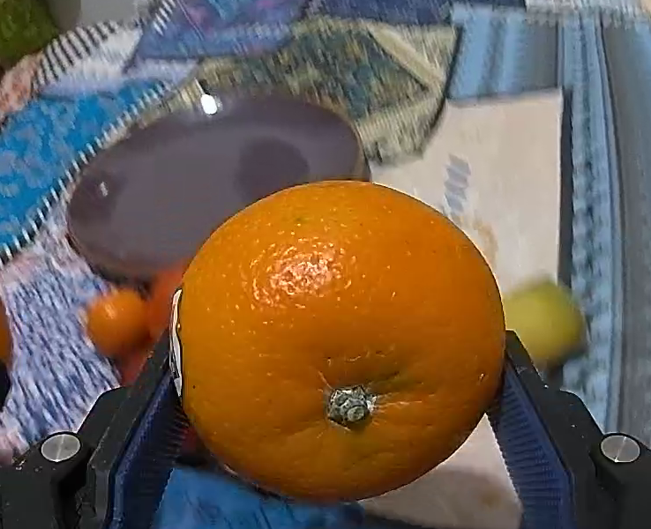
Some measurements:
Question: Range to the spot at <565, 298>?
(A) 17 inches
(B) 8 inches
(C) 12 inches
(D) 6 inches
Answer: (B) 8 inches

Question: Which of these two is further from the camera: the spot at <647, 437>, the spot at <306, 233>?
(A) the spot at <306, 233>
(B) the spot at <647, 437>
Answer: (B) the spot at <647, 437>

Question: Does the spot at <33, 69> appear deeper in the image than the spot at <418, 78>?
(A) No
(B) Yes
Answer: (B) Yes

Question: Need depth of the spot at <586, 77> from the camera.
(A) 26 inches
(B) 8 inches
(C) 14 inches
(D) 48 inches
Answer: (C) 14 inches

